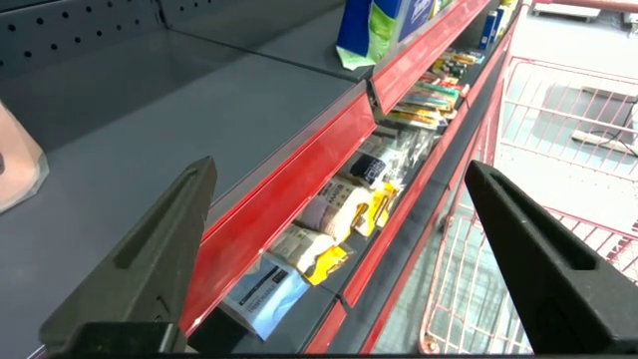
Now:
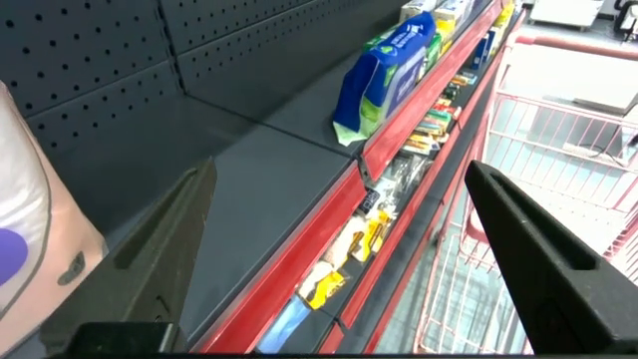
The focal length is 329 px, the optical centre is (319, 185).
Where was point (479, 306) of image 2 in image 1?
[489, 294]
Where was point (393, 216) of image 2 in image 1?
[400, 188]
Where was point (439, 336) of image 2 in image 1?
[447, 323]
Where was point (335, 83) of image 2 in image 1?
[338, 19]
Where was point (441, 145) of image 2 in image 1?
[448, 121]
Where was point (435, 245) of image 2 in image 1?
[441, 231]
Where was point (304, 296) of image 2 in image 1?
[303, 270]
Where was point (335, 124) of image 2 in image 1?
[339, 48]
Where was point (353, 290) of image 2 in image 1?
[356, 266]
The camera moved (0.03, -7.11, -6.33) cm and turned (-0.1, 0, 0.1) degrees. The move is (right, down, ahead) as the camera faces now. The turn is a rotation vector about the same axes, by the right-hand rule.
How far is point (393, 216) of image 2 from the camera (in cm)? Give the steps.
In image 1: (400, 188)
Lens distortion: small
Without the rotation = (400, 188) rotated by (0.1, 0, -0.1) degrees = (400, 187)
Disparity in y = 187 − 216 = -29 px
Pixels from centre = 187 − 185 = 2 px
Depth = (focal length × move down − pixels from centre × move ahead) / disparity = (329 × (-7.11) − 2 × (-6.33)) / (-29) = (-2339.19 − (-12.66)) / (-29) = -2326.53 / (-29) = 80.2 cm
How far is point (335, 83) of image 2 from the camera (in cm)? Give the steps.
In image 1: (338, 19)
Lens distortion: small
Without the rotation = (338, 19) rotated by (0.1, 0, -0.1) degrees = (338, 18)
Disparity in y = 18 − 83 = -65 px
Pixels from centre = 18 − 185 = -167 px
Depth = (focal length × move down − pixels from centre × move ahead) / disparity = (329 × (-7.11) − (-167) × (-6.33)) / (-65) = (-2339.19 − 1057.11) / (-65) = -3396.3 / (-65) = 52.3 cm
